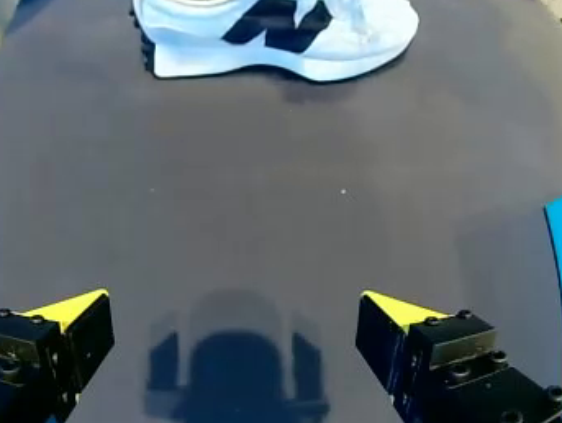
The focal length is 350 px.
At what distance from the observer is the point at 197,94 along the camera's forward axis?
30.5cm

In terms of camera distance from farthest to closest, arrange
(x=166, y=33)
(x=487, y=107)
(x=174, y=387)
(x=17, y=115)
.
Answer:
1. (x=487, y=107)
2. (x=17, y=115)
3. (x=166, y=33)
4. (x=174, y=387)

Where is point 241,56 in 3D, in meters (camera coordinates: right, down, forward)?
(-0.034, -0.142, 0.294)

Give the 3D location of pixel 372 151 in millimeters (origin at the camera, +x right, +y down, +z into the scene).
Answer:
(85, -53, 305)

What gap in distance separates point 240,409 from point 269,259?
120mm

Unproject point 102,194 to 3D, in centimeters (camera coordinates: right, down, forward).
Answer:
(-15.2, -1.2, 26.7)

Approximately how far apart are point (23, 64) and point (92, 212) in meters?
0.228

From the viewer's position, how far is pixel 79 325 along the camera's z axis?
0.274 ft

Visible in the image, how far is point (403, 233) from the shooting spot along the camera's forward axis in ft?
0.936

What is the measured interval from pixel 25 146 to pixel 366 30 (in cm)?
35.4

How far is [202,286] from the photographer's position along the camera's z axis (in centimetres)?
25.6

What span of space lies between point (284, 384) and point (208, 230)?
0.444 ft

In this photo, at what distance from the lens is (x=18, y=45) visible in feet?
1.002

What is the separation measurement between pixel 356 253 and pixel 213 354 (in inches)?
5.38

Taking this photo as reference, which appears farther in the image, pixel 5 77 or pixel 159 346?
pixel 5 77

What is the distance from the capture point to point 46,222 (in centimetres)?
25.2

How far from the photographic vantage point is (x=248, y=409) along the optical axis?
23.2 centimetres

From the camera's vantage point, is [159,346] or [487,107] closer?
[159,346]

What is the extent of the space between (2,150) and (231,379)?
0.311 m

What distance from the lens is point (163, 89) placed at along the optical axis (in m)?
0.303

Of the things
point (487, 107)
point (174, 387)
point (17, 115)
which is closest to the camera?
point (174, 387)

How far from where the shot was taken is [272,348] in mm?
248

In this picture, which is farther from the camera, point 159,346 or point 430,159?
point 430,159
